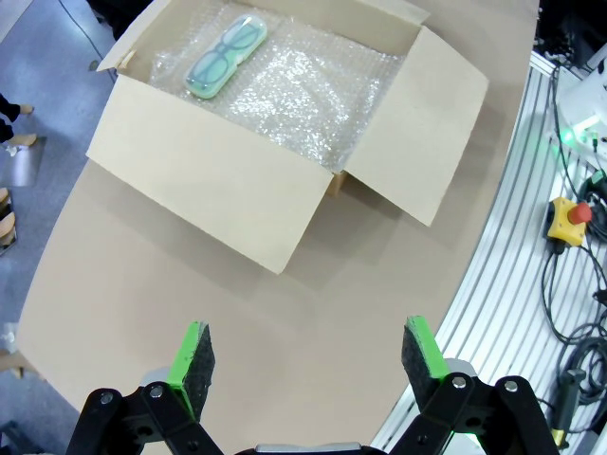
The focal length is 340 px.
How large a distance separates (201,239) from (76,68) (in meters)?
1.99

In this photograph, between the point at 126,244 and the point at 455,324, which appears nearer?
the point at 126,244

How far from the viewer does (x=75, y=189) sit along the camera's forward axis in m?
0.48

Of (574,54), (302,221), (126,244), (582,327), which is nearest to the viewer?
(302,221)

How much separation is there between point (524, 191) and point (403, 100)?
1.336ft

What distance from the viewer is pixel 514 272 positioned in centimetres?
57.2

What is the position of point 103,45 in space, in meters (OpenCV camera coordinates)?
(-1.210, -1.139, 1.620)

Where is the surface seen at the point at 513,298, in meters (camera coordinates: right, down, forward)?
(0.402, 0.125, 0.564)

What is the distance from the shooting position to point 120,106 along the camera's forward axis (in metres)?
0.40

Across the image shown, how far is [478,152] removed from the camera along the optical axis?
0.46m

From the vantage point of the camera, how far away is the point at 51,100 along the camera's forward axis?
5.217 ft

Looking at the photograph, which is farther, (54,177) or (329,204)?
(54,177)

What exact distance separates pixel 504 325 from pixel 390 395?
300mm

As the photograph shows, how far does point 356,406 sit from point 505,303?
0.36 m

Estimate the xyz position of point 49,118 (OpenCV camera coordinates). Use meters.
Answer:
(-1.502, -0.680, 1.567)

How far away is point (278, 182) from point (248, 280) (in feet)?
0.48

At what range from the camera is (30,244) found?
56.09 inches

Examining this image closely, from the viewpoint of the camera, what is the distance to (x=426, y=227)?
450 mm

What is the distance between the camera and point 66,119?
5.098ft

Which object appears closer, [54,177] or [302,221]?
[302,221]

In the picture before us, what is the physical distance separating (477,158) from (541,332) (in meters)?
0.38

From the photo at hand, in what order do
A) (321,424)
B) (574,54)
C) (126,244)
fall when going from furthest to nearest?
(574,54) → (126,244) → (321,424)

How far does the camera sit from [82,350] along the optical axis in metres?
0.44
